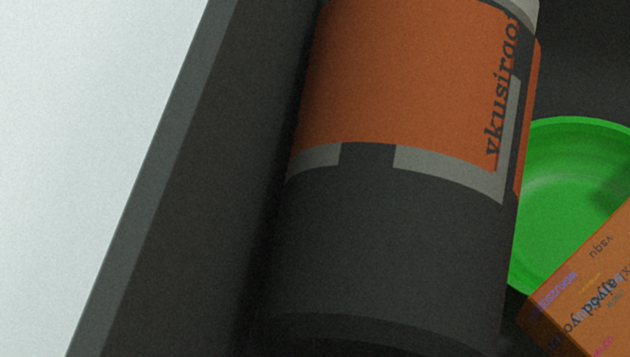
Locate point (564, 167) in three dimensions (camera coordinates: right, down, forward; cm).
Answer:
(9.1, -0.4, 65.8)

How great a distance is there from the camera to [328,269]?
545 mm

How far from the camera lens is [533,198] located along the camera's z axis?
0.651m

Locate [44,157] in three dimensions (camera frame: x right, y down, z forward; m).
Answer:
(-0.100, -0.008, 0.668)

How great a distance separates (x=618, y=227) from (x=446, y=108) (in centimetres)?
6.6

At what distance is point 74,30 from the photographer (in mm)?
708

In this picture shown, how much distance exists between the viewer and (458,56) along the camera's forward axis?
0.566 m

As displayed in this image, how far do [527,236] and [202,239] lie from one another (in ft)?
0.567

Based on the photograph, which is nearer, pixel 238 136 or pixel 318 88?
pixel 238 136

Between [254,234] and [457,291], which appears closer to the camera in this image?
[457,291]

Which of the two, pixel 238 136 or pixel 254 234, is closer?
pixel 238 136

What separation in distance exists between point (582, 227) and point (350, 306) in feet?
0.449

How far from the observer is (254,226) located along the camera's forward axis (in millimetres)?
584

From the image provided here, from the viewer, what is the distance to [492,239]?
1.838ft

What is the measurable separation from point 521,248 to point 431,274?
0.335 feet

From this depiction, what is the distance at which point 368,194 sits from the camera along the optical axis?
1.805ft

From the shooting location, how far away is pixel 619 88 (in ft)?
2.264

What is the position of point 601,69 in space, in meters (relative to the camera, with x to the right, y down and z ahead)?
(0.110, -0.042, 0.696)

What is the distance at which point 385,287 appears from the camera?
1.768 feet

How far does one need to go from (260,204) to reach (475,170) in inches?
2.90

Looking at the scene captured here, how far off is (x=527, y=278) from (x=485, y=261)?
0.245 feet
